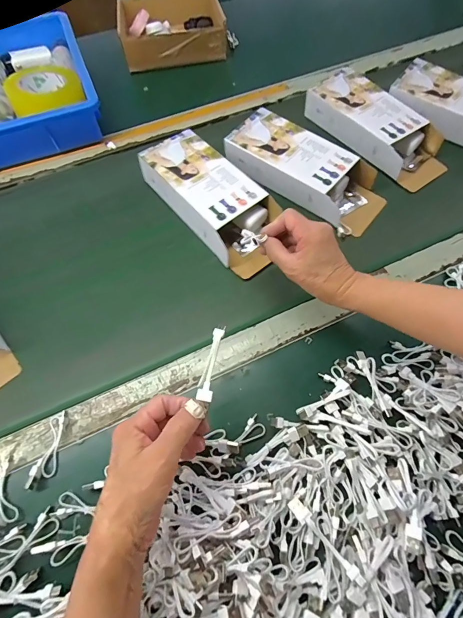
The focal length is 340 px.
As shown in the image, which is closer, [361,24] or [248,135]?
[248,135]

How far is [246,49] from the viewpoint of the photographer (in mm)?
1132

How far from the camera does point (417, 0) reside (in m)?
0.914

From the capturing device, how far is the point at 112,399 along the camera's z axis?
412mm

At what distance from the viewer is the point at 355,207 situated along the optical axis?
0.529m

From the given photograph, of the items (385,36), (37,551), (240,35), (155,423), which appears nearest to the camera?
(155,423)

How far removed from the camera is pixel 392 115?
0.547 meters

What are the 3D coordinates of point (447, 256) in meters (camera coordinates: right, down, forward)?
(0.306, -0.074, 0.475)

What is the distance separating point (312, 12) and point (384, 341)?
3.711 feet

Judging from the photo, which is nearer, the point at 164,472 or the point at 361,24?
the point at 164,472

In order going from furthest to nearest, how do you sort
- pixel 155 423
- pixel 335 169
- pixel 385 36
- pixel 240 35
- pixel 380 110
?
pixel 240 35 → pixel 385 36 → pixel 380 110 → pixel 335 169 → pixel 155 423

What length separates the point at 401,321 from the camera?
34.1 centimetres

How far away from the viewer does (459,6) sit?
89.5cm

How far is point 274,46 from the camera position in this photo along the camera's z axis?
44.15 inches

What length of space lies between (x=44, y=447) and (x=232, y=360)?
0.762 feet

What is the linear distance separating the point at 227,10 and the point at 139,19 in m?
0.502

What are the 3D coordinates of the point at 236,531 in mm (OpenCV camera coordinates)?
(5, 199, 306)

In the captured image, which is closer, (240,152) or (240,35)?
(240,152)

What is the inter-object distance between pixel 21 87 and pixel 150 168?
1.103 feet

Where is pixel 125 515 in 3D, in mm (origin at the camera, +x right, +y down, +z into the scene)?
(-72, 142, 238)

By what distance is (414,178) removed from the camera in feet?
1.790

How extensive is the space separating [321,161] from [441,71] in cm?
30.8

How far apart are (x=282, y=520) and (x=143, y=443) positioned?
0.167 m
